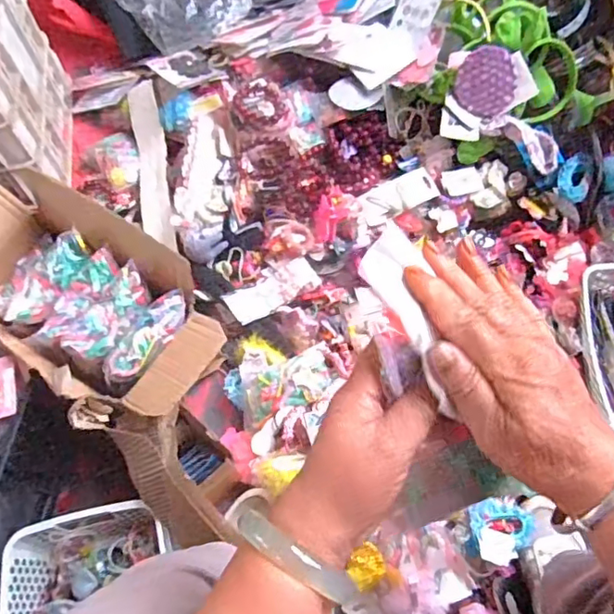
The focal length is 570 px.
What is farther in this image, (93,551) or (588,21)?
(588,21)

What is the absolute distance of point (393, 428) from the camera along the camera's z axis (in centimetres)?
28.8

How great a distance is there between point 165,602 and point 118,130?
100.2 centimetres

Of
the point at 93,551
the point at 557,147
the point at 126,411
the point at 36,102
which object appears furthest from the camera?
the point at 36,102

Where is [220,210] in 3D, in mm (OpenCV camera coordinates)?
(-137, -154, 976)

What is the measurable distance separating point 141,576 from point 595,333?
2.444 feet

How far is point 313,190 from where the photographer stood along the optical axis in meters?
0.968

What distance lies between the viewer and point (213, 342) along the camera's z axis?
0.704m

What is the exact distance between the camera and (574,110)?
3.121 ft

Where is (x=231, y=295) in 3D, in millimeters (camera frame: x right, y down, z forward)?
(-116, -13, 919)

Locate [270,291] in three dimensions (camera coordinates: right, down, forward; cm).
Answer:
(-5.4, -2.1, 93.3)

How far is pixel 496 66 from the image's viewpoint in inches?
35.54

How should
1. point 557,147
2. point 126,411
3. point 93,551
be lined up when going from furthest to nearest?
point 557,147 → point 93,551 → point 126,411

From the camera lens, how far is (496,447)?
0.274 meters

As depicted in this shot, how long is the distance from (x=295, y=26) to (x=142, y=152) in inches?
14.21

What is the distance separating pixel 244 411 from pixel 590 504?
0.609m

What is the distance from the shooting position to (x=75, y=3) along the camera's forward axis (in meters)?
1.210

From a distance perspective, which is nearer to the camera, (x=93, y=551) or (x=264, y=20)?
(x=93, y=551)

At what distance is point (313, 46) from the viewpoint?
1016 mm

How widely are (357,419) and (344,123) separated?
0.793 m

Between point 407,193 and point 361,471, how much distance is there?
0.747 meters

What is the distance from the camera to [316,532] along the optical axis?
28.2 centimetres

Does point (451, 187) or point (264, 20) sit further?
point (264, 20)
